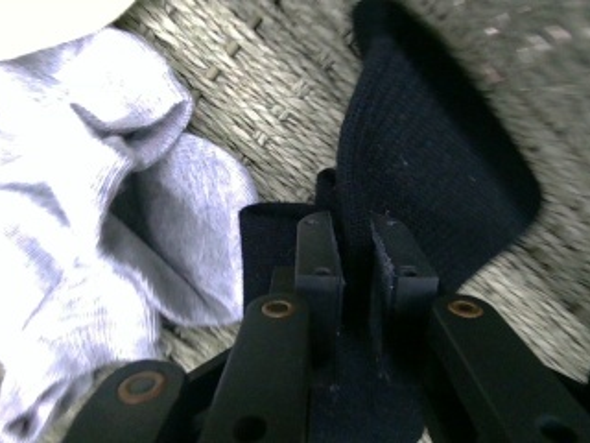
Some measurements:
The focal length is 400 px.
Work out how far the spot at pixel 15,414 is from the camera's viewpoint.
12.3 cm
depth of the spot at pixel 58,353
13.2 cm
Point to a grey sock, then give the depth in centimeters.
78,185, 9.2 cm
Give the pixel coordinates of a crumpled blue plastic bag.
No crumpled blue plastic bag in view, so I can't say.
